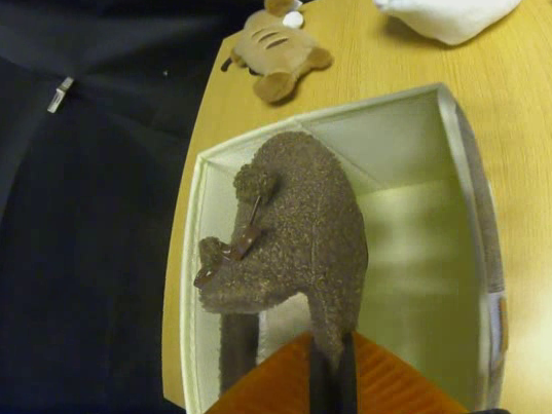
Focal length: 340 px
Tell me by how much the point at (130, 36) is farther from the camera than the point at (337, 38). Roughly is fine. Spell it out. -> Twenty-three centimetres.
How far does the point at (150, 253) lie from the point of view of this shot? Roughly is fine. Spell it out. -> Eighty-five centimetres.
Is it the point at (388, 33) or the point at (495, 69) that's farther from the camera? -> The point at (388, 33).
Measure how far the point at (388, 33) and the point at (495, 69) are from each other. Roughly is fine. Spell it out. -> Seventeen centimetres.
What distance is the point at (541, 20) from the camera at? Roughly is fine. Spell it out. -> Twenty-five centimetres.
What's the distance to the point at (493, 137) from the camera position? Roughly is fine. Spell it out. -> Twenty-seven centimetres.
